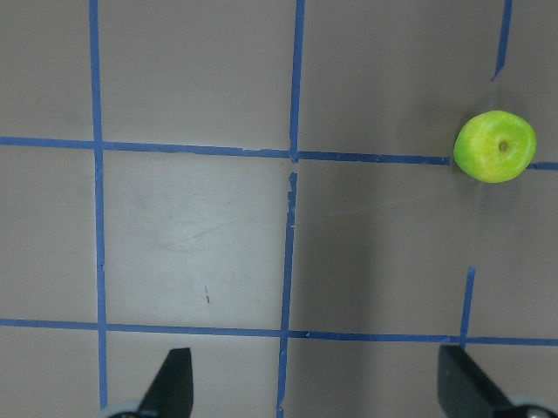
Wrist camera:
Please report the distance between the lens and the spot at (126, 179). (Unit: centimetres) Around 50.3 centimetres.
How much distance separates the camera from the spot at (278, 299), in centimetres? Around 53.2 centimetres.
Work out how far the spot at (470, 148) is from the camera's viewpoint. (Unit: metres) Around 0.447 metres.
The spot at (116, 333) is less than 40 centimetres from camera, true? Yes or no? No.
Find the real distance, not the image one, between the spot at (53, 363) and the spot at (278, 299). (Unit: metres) Around 0.317 metres.
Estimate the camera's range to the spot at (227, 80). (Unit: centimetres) Around 48.4 centimetres.
